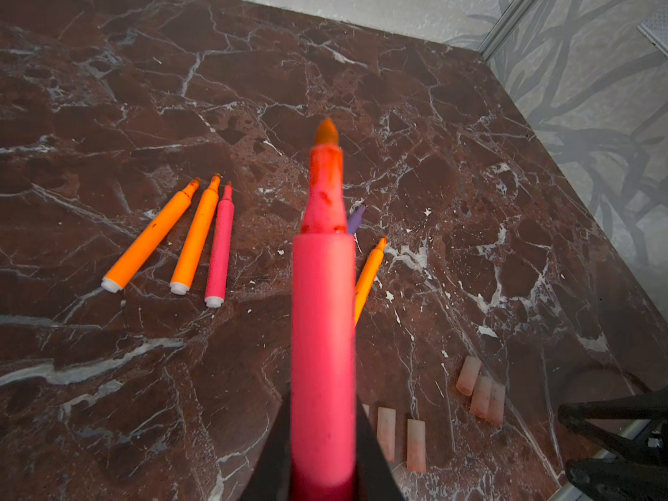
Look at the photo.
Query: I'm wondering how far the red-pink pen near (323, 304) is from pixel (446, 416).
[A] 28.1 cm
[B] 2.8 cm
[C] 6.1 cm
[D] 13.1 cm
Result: [A] 28.1 cm
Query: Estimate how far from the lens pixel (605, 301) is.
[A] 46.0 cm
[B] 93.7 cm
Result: [A] 46.0 cm
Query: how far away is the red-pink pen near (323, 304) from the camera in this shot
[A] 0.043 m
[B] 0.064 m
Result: [B] 0.064 m
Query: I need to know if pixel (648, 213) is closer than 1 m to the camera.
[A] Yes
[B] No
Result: [A] Yes
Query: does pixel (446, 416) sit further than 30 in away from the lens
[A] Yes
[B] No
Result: [B] No
